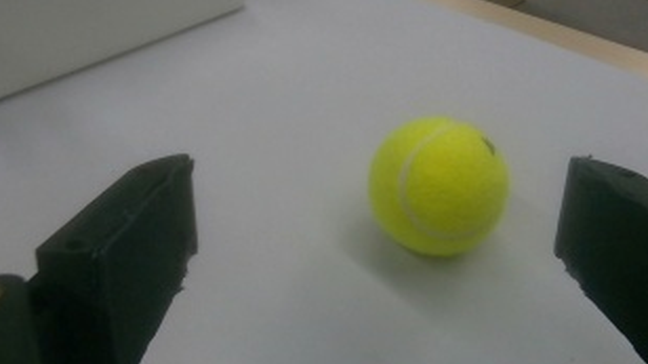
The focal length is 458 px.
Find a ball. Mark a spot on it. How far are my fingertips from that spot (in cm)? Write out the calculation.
Where the fingertips would meet: pixel (369, 182), depth: about 11.2 cm
Ball: pixel (438, 186), depth: about 19.6 cm
Forward = object depth - fingertip depth = 19.6 - 11.2 = 8.4 cm
Right of the fingertips: about 3.7 cm
Down from the fingertips: about 0.8 cm
Straight-line distance = sqrt(forward^2 + right^2 + down^2) = sqrt(8.4^2 + 3.7^2 + 0.8^2) = 9.2 cm
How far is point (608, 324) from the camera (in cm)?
21.0
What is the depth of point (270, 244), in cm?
24.0
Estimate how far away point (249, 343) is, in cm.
20.0
